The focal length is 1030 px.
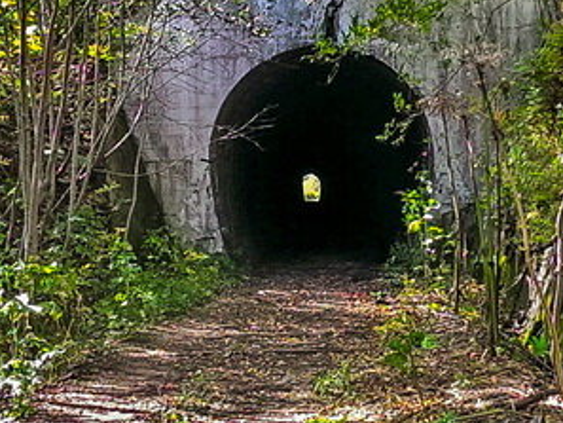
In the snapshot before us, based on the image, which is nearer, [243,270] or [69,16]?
[69,16]

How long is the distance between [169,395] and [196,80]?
302 inches

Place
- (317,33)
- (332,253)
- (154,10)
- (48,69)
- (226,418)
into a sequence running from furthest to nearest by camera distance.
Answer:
(332,253), (317,33), (154,10), (48,69), (226,418)

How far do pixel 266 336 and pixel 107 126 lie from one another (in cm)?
247

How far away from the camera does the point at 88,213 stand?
32.6 feet

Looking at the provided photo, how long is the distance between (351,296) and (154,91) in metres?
3.70

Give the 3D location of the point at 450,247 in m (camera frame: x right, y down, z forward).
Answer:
(1.86, 0.40, 11.27)

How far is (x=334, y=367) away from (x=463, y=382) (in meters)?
1.49

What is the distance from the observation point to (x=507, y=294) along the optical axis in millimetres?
8221

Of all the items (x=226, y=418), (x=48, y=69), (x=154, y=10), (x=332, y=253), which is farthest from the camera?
(x=332, y=253)

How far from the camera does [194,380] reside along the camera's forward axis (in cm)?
722

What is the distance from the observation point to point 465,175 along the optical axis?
12.0 metres

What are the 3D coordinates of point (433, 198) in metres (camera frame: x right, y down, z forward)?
(1.79, -0.16, 12.06)

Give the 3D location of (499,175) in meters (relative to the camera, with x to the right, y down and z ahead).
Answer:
(1.54, -0.26, 7.21)

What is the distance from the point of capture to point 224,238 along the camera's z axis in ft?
46.9

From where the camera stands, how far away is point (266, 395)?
6.84 metres

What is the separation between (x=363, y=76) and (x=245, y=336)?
26.5 feet

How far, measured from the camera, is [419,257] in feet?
43.7

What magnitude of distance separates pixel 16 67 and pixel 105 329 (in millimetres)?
2348

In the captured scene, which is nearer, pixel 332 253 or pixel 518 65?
pixel 518 65

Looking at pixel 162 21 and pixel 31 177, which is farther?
pixel 162 21

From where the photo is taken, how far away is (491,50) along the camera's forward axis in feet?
25.8

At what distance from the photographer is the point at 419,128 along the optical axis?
1449 cm
